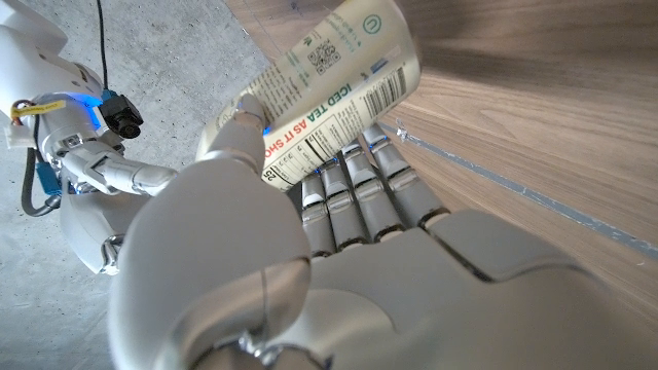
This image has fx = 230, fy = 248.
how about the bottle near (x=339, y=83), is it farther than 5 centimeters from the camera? yes
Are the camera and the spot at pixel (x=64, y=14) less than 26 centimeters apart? no
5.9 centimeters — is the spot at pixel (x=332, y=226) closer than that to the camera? no
